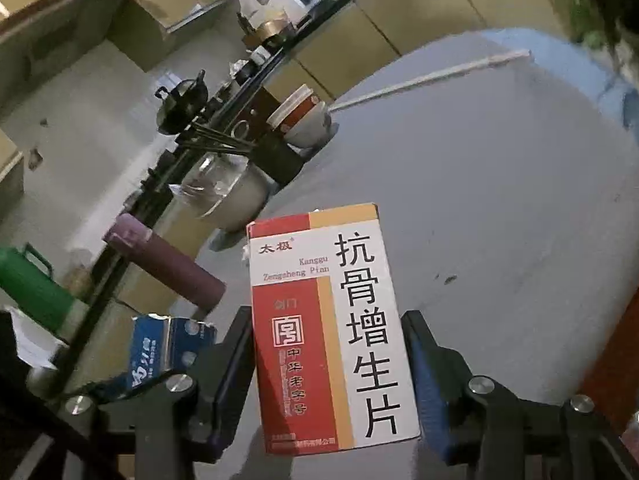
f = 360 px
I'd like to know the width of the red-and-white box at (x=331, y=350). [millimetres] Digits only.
45
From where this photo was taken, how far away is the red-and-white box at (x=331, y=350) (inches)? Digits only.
4.0
